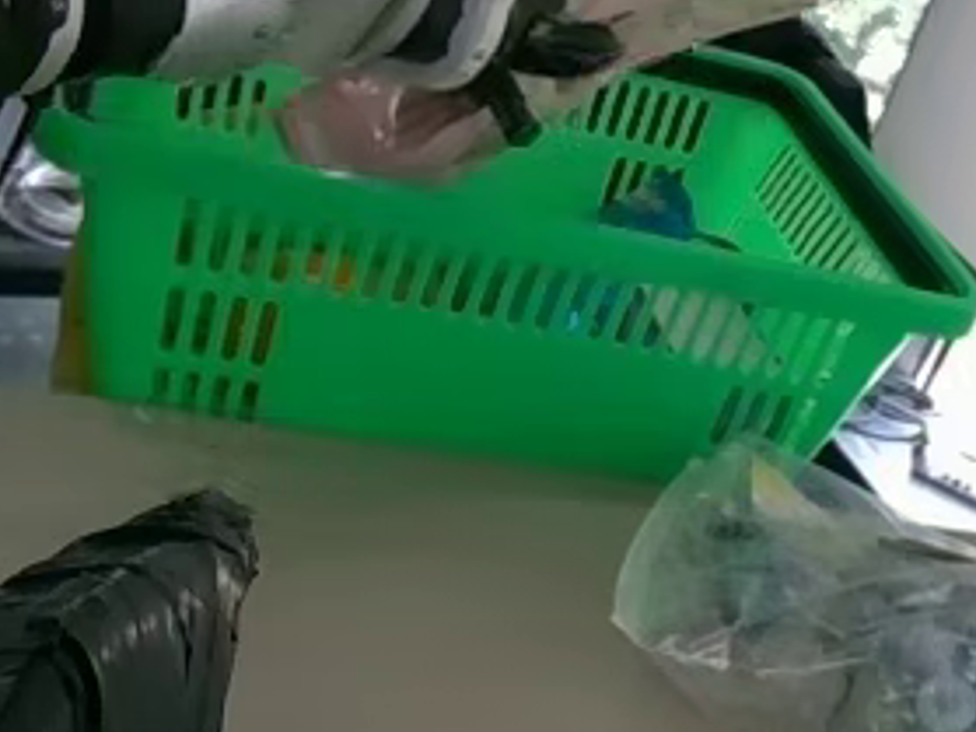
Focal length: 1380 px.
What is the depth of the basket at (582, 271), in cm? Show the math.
Actual span ≈ 34.9 cm
Edges: (63, 299), (954, 251)
Apparent span = √((954 - 63)² + (299 - 251)²) = 892 px
Distance from the camera = focal length · actual span / apparent span = 1380 · 34.9 / 892 = 54.0 cm
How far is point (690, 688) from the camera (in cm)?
43.4
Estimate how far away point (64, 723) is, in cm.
7.0
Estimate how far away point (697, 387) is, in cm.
54.9
